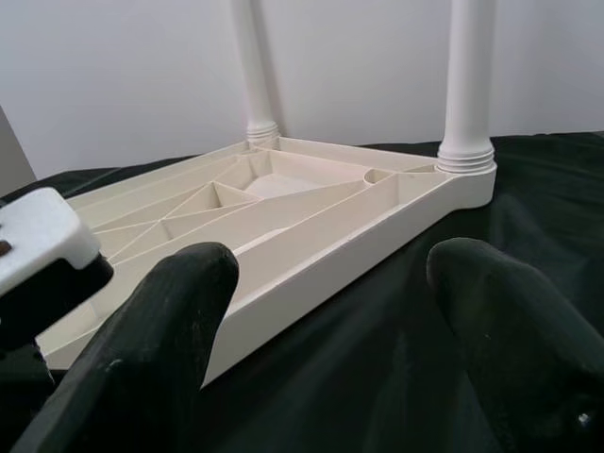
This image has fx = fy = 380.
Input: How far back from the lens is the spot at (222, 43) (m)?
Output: About 0.563 m.
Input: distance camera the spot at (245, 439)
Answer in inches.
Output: About 6.6 in.
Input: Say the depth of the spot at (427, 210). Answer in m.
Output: About 0.296 m.
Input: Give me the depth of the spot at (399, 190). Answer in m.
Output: About 0.344 m.
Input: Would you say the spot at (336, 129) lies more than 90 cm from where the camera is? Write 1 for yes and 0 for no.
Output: 0
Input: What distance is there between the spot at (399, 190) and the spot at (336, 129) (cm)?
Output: About 25.2 cm.
